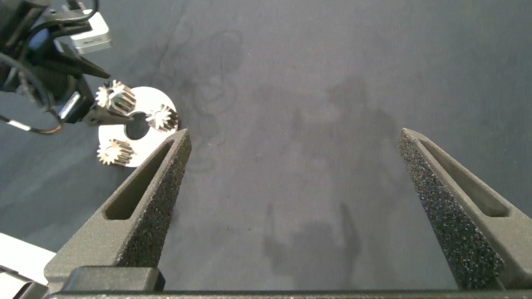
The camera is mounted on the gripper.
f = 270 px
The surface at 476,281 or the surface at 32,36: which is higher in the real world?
surface at 476,281
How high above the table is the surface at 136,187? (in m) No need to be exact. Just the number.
0.32
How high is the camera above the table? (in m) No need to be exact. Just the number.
0.40
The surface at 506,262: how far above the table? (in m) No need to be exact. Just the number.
0.32
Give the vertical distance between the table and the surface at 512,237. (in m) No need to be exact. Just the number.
0.32
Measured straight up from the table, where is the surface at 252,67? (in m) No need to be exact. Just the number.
0.00
